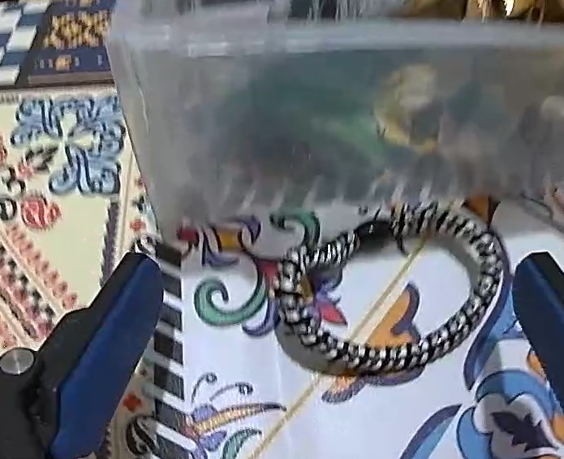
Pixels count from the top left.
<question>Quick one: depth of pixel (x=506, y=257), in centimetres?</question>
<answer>15.5 cm</answer>
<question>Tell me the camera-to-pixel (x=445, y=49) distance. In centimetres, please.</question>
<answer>10.2 cm</answer>
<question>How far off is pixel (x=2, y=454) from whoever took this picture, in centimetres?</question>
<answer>5.9 cm</answer>
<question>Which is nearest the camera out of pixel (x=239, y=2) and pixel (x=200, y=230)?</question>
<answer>Pixel (x=239, y=2)</answer>
